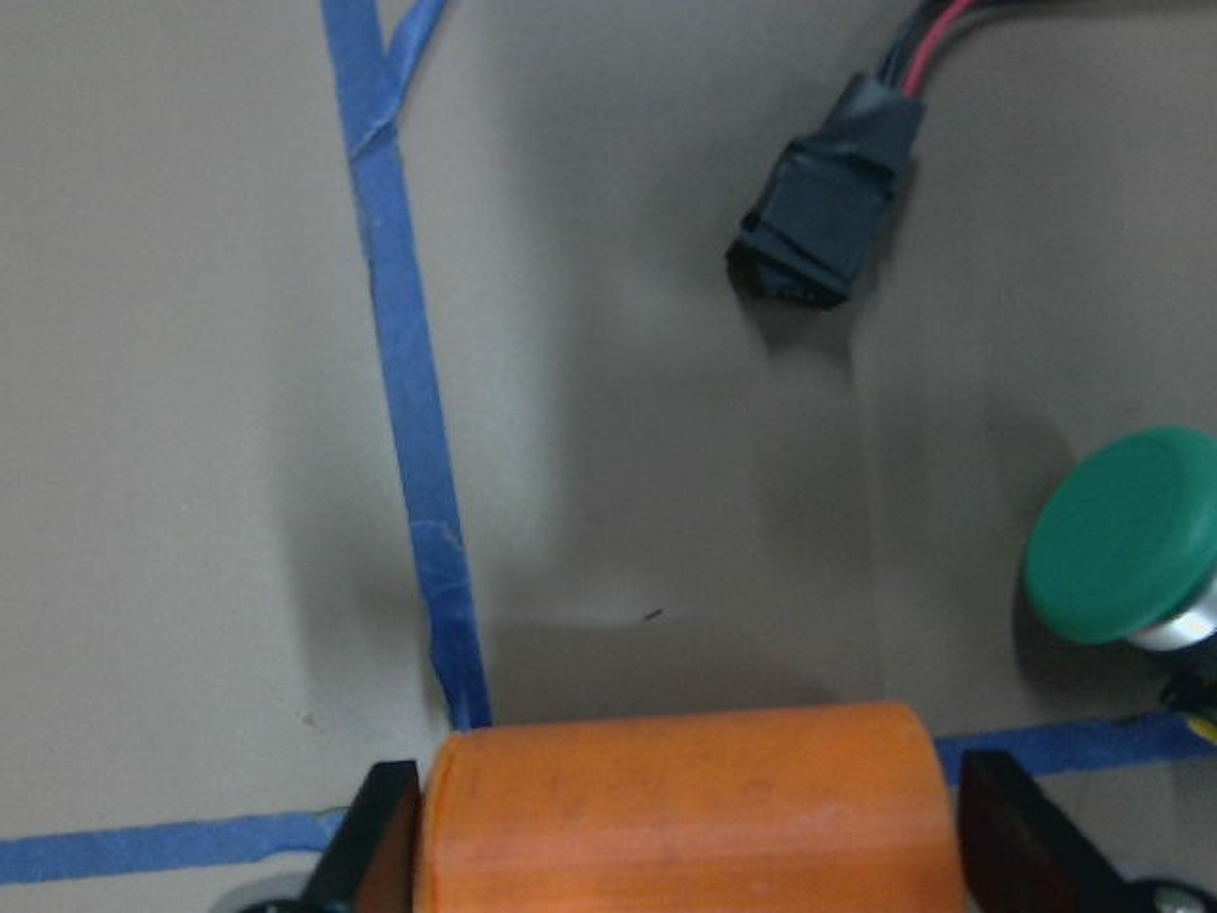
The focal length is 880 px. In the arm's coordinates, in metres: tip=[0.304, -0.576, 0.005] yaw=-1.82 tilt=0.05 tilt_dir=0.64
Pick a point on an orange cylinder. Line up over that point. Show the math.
Orange cylinder: at (771, 809)
Spot straight below the gripper: (682, 776)
Offset right in the picture ≈ 0.012 m
Offset up in the picture ≈ 0.008 m (measured in the arm's xy plane; from this camera angle, the point appears below the landing spot)
Picture right, in the arm's axes = (cos(yaw), sin(yaw)) = (cos(-1.82), sin(-1.82)) = (-0.247, -0.969)
Picture up, in the arm's axes = (-sin(yaw), cos(yaw)) = (0.969, -0.247)
Move = offset right × picture right + offset up × picture up = 0.012 × (-0.247, -0.969) + 0.008 × (0.969, -0.247) = (0.005, -0.014) m
New position = tip + move = (0.304, -0.576) + (0.005, -0.014) = (0.309, -0.590) m
Length of the move = √(0.005² + (-0.014)²) = 0.015 m
Lined up before the move (within 0.02 m)? 0.015 < 0.02, so yes
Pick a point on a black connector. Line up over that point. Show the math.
Black connector: at (809, 233)
Spot straight below the gripper: (682, 776)
Offset right in the picture ≈ 0.022 m
Offset up in the picture ≈ 0.095 m
Picture right, in the arm's axes = (cos(yaw), sin(yaw)) = (cos(-1.82), sin(-1.82)) = (-0.247, -0.969)
Picture up, in the arm's axes = (-sin(yaw), cos(yaw)) = (0.969, -0.247)
Move = offset right × picture right + offset up × picture up = 0.022 × (-0.247, -0.969) + 0.095 × (0.969, -0.247) = (0.087, -0.045) m
New position = tip + move = (0.304, -0.576) + (0.087, -0.045) = (0.391, -0.621) m
Length of the move = √(0.087² + (-0.045)²) = 0.098 m
Lined up before the move (within 0.02 m)? 0.098 ≥ 0.02, so no
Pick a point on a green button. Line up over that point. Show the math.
Green button: at (1122, 550)
Spot straight below the gripper: (682, 776)
Offset right in the picture ≈ 0.068 m
Offset up in the picture ≈ 0.044 m
Picture right, in the arm's axes = (cos(yaw), sin(yaw)) = (cos(-1.82), sin(-1.82)) = (-0.247, -0.969)
Picture up, in the arm's axes = (-sin(yaw), cos(yaw)) = (0.969, -0.247)
Move = offset right × picture right + offset up × picture up = 0.068 × (-0.247, -0.969) + 0.044 × (0.969, -0.247) = (0.026, -0.077) m
New position = tip + move = (0.304, -0.576) + (0.026, -0.077) = (0.330, -0.653) m
Length of the move = √(0.026² + (-0.077)²) = 0.081 m
Lined up before the move (within 0.02 m)? 0.081 ≥ 0.02, so no
